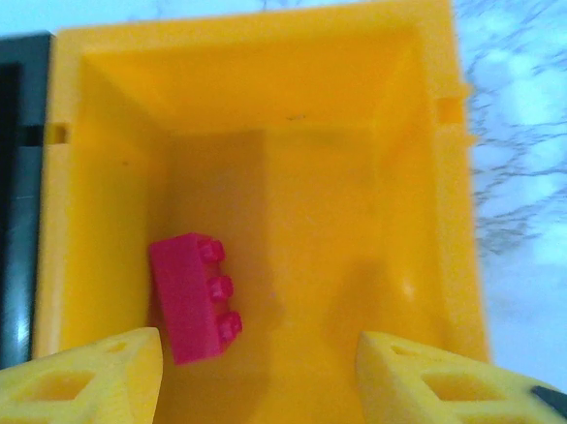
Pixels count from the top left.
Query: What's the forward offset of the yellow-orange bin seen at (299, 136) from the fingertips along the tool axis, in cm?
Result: The yellow-orange bin seen at (299, 136) is 11 cm ahead.
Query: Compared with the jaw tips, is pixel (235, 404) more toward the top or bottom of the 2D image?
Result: Pixel (235, 404) is closer to the bottom edge than the jaw tips.
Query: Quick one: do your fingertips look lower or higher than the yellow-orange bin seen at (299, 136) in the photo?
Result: In the photo, the fingertips appear lower than the yellow-orange bin seen at (299, 136).
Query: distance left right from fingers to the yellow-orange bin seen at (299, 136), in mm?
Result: Roughly 18 mm right for the yellow-orange bin seen at (299, 136).
